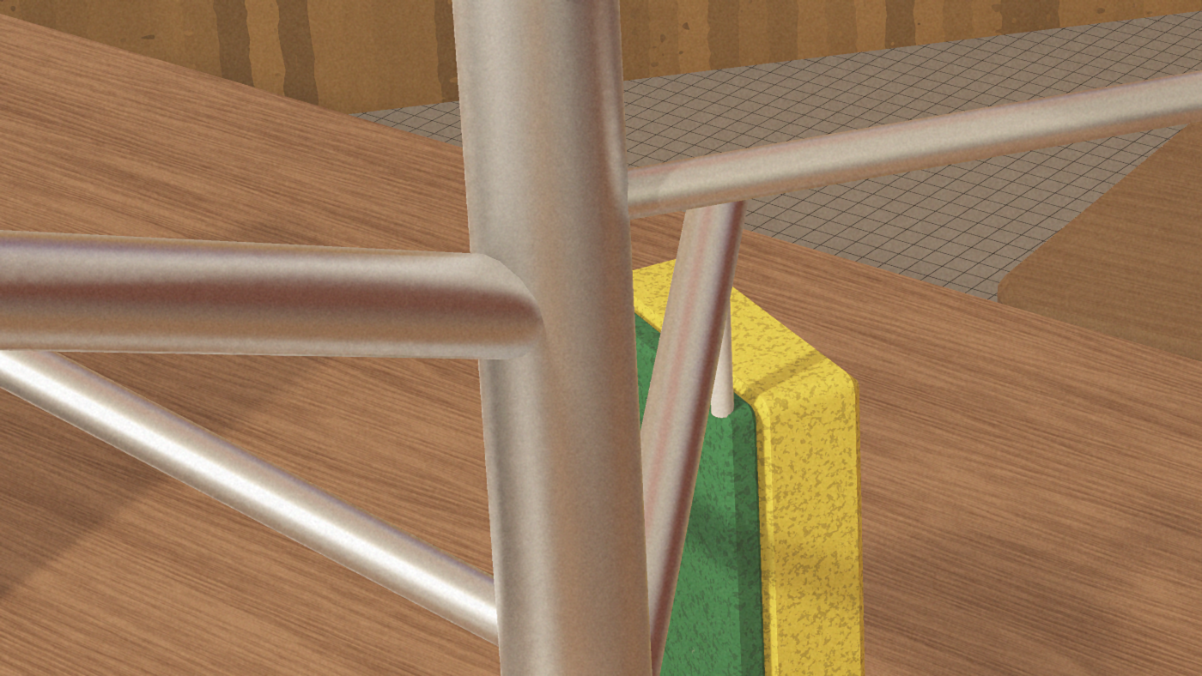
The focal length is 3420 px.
- Could you tell me how far apart the spot at pixel (714, 11) and the spot at pixel (742, 90) really are in mm? Digits only.
= 85
- Is the spot at pixel (742, 90) at less than 2500 millimetres from the camera? (Y/N)
= N
- Estimate depth: the spot at pixel (687, 674). In mm, please. Digits only.
= 590
- the depth at the spot at pixel (539, 596) in mm? Digits only.
= 418
- Which sits closer to the camera, the spot at pixel (714, 11) or the spot at pixel (454, 199), in this frame?
= spot at pixel (454, 199)
- Let me know the depth of the spot at pixel (217, 285). In mm, please. Digits only.
= 364
- Estimate the distance that separates the spot at pixel (687, 674) and the spot at pixel (539, 596). In mm, please. Digits only.
= 175
- Find the depth of the spot at pixel (710, 289). In mm, please. Digits only.
= 518
